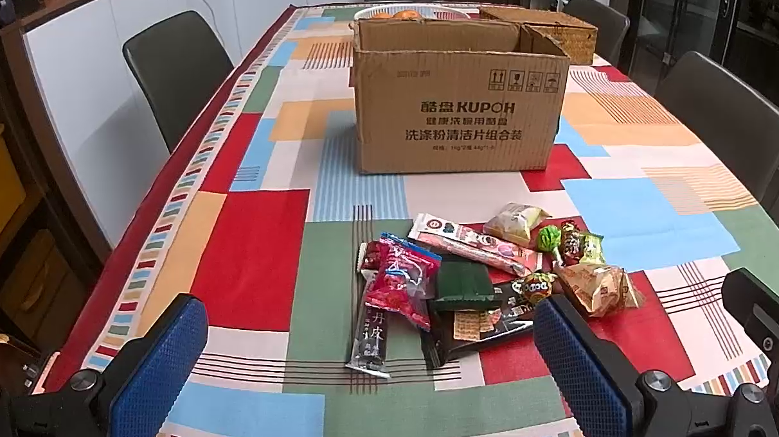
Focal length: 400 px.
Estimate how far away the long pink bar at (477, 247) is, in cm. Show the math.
Actual size ~ 12.0 cm
Opposite edges: (412, 224), (535, 267)
Apparent size = sqrt((535 - 412)**2 + (267 - 224)**2) = 130 px
Distance = focal length * actual size / apparent size = 400 * 12.0 / 130 = 36.9 cm
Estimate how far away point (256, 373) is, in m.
0.264
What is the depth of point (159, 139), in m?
1.273
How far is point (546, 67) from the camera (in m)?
0.367
